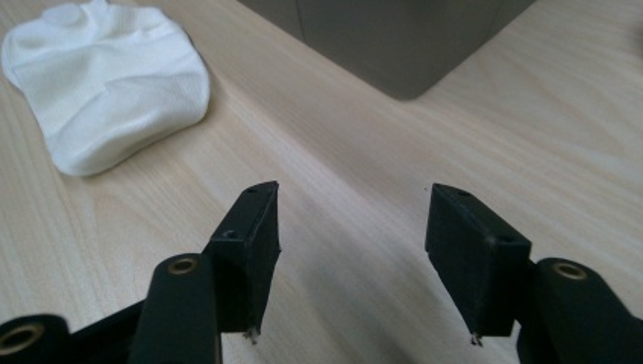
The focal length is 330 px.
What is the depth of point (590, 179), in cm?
13.0
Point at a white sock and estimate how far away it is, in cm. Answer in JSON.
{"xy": [103, 65], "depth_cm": 17.5}
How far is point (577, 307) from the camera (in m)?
0.054
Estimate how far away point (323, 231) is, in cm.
12.8
